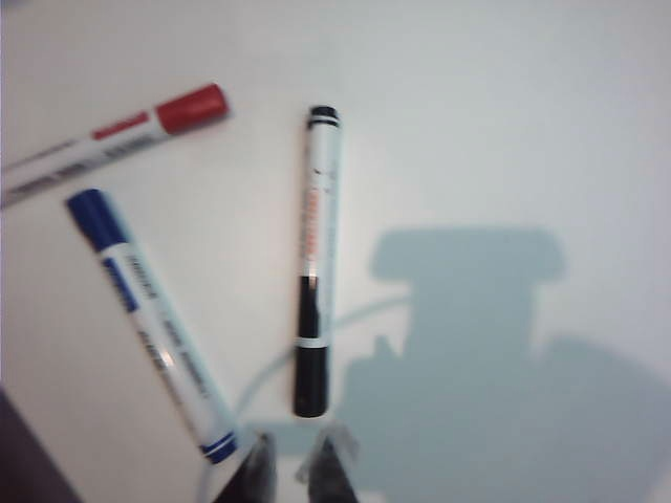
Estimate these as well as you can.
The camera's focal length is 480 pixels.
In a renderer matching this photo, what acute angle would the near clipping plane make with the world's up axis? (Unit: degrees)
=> 85
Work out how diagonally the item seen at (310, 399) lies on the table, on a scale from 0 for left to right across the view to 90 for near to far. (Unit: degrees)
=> 88
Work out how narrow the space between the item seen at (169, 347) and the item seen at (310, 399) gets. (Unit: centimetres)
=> 3
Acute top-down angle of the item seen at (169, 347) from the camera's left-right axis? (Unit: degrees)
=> 59
